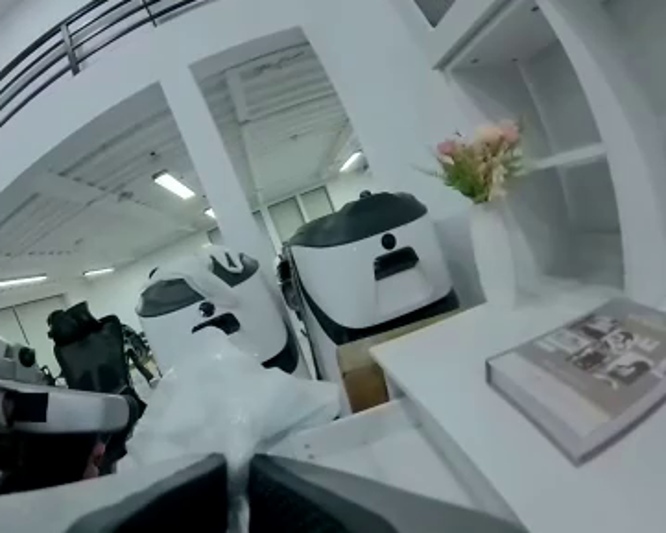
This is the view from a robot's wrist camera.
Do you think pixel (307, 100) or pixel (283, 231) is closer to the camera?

Pixel (307, 100) is in front.

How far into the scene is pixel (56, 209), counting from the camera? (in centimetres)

Around 220 cm.

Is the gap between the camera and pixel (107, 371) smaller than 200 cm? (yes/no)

Yes

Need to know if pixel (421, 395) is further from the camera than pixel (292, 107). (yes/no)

No

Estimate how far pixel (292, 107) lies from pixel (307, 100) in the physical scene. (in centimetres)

Just about 20 cm.

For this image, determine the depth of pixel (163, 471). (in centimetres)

Approximately 7 cm.

